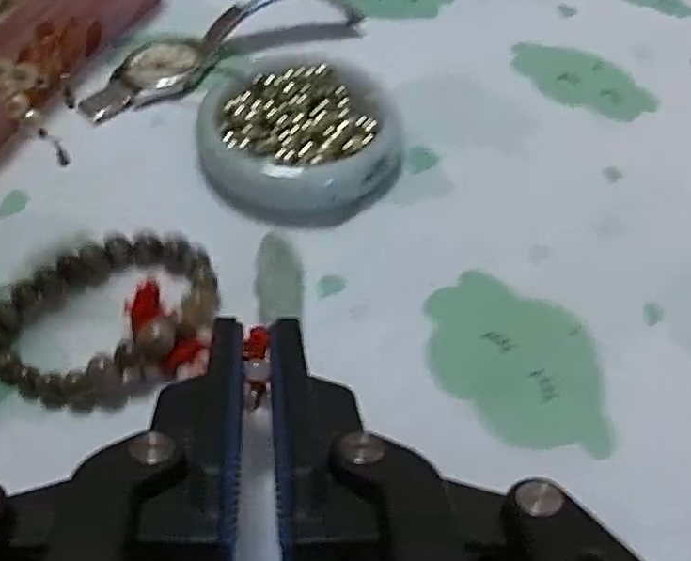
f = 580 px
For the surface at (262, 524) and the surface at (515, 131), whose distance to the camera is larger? The surface at (515, 131)
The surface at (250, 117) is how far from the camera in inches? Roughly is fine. 7 inches
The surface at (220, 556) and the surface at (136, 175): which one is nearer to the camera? The surface at (220, 556)
